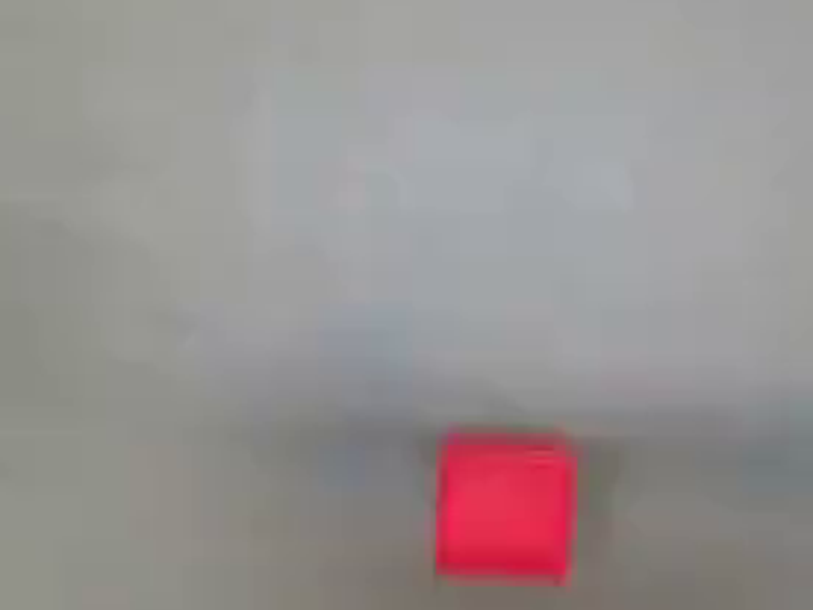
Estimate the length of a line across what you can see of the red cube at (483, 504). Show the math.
Actual size ≈ 5.1 cm
Opposite edges: (436, 502), (571, 510)
Size in pixels = √((571 − 436)² + (510 − 502)²) = 135 px
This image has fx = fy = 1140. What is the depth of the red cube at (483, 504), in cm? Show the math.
Depth = focal length × actual size / size in pixels = 1140 × 5.1 / 135 = 43.1 cm
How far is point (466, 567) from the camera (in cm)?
43.0
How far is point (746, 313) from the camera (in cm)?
51.3
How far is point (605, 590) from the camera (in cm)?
52.5
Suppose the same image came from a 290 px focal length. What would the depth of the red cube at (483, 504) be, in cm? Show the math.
Depth = focal length × actual size / size in pixels = 290 × 5.1 / 135 = 11.0 cm
